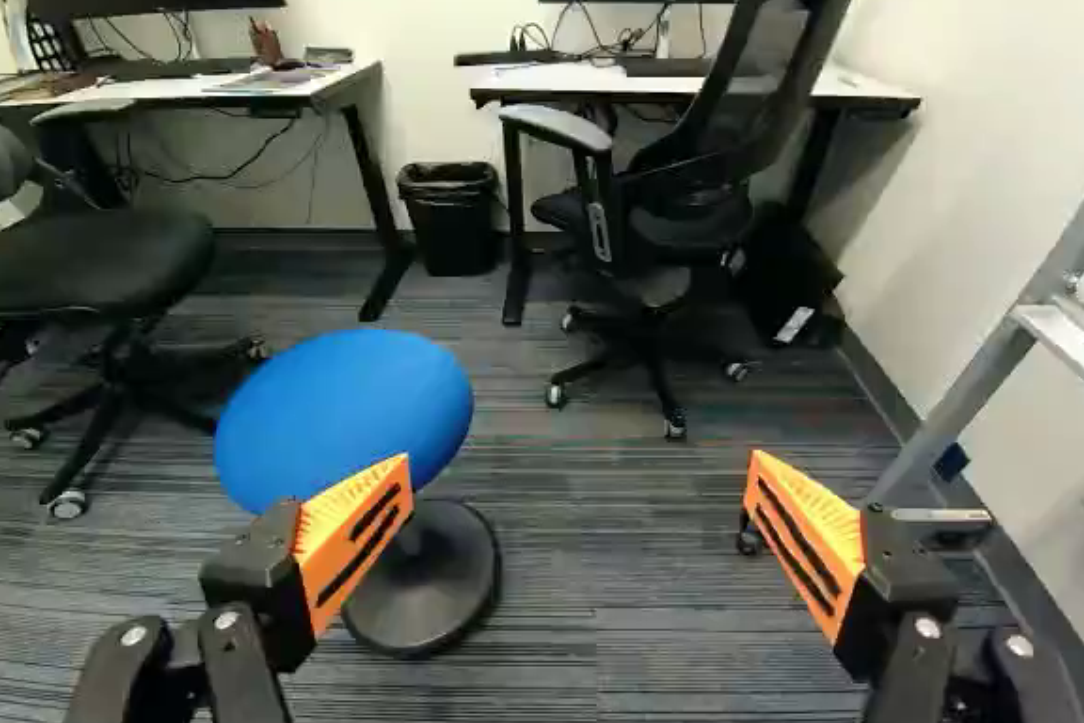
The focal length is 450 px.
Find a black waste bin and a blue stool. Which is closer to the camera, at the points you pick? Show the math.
Black waste bin: pixel (448, 198), depth ~ 172.5 cm
Blue stool: pixel (345, 401), depth ~ 56.0 cm
Comparison: 56.0 < 172.5
Closer: blue stool
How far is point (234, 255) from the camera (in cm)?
207.2
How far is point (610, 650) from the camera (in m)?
0.885
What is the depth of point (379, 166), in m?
1.742
